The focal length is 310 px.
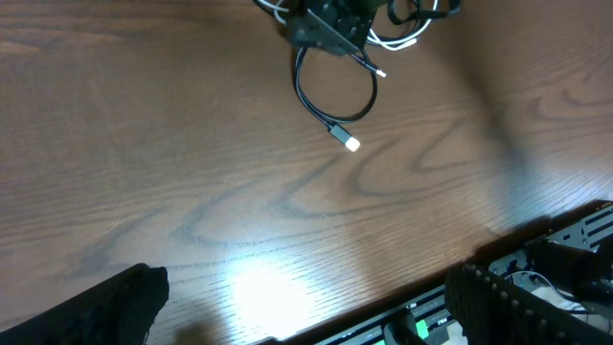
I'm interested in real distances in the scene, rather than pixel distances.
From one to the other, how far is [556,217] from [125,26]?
667 mm

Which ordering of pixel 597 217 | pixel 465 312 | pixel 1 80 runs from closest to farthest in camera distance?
1. pixel 465 312
2. pixel 1 80
3. pixel 597 217

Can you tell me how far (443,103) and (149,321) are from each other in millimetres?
445

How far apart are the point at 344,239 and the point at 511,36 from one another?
0.406 meters

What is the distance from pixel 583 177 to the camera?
0.525 meters

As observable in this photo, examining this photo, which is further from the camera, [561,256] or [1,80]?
[561,256]

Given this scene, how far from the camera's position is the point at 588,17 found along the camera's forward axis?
52.4 centimetres

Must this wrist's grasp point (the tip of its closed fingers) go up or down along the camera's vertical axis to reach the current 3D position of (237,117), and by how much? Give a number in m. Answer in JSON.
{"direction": "up", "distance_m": 0.097}

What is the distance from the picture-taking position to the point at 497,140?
1.540ft

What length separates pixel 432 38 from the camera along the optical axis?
1.423ft

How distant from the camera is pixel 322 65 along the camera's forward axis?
387mm

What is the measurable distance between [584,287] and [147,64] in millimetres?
573

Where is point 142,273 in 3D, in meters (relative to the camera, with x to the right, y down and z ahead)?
(-0.048, 0.029, 0.089)

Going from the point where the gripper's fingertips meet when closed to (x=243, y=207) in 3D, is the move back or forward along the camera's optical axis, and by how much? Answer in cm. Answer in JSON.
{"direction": "forward", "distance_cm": 26.6}

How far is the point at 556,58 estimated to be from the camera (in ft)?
1.651

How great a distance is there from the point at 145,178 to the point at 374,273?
0.988 feet

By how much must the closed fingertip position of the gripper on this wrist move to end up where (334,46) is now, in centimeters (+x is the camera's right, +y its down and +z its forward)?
(2.5, -15.4, 20.1)

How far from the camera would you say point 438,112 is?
1.436 ft

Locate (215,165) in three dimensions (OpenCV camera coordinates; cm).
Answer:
(-10.6, -0.8, 35.2)

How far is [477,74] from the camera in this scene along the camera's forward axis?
0.457m

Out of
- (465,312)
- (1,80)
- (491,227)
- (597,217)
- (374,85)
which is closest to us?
(465,312)

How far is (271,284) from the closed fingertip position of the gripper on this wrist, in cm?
29.8

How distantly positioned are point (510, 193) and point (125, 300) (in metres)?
0.537

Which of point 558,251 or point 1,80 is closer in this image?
point 1,80

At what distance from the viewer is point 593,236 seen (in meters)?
0.502

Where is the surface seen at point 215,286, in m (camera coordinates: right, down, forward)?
(-0.106, 0.129, 0.354)

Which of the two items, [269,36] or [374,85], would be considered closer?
[269,36]
